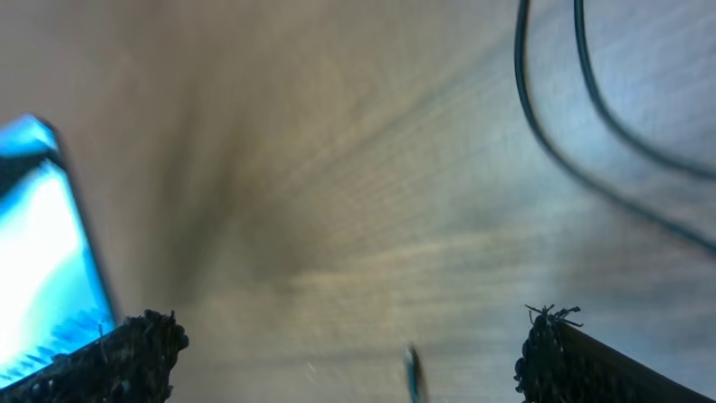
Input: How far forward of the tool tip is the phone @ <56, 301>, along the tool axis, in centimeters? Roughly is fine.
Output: 7 cm
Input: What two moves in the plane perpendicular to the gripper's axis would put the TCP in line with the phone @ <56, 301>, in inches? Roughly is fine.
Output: Left: 6 in; down: 2 in
